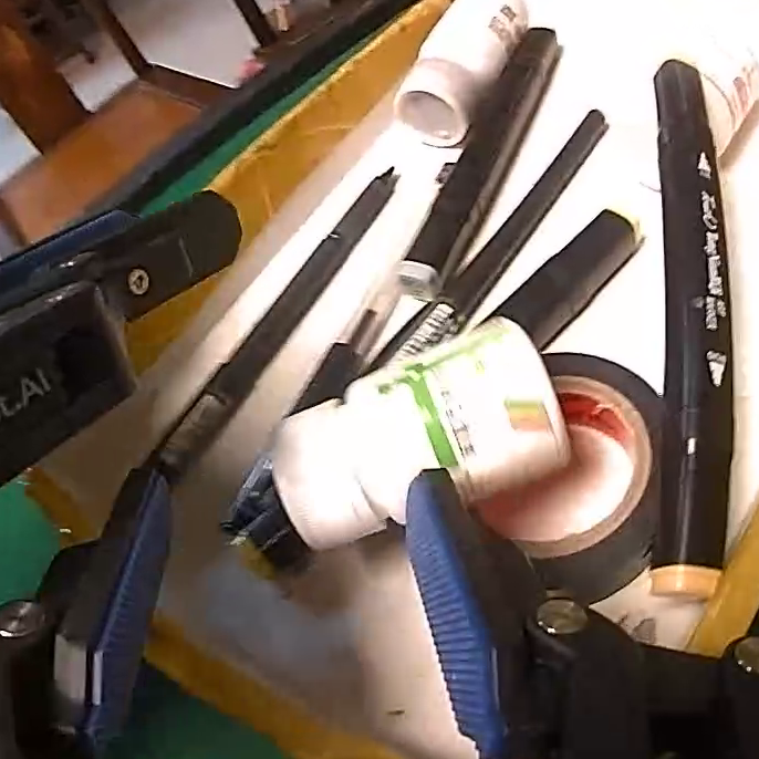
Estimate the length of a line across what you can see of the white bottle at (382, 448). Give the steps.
True size ≈ 5.8 cm
Endpoints: (277, 488), (553, 385)
Size in pixels = √((553 − 277)² + (488 − 385)²) = 295 px
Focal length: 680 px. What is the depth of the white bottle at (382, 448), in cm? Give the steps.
Depth = focal length × true size ÷ size in pixels = 680 × 5.8 ÷ 295 = 13.4 cm
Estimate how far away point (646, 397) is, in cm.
13.8
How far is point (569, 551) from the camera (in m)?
0.124
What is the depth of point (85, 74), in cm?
299.8
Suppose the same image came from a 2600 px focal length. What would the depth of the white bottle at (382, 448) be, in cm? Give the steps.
Depth = focal length × true size ÷ size in pixels = 2600 × 5.8 ÷ 295 = 51.1 cm
